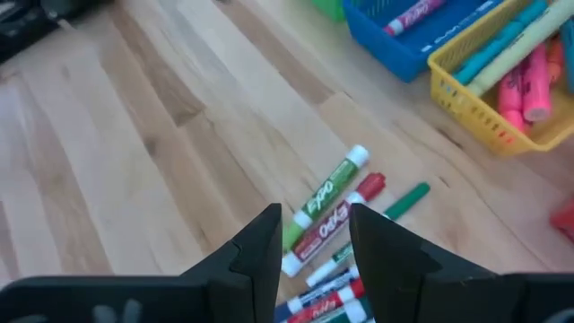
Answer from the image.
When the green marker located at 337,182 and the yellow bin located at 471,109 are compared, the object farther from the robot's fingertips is the yellow bin.
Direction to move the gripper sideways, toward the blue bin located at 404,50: right.
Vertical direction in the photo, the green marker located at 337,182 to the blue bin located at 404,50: up.
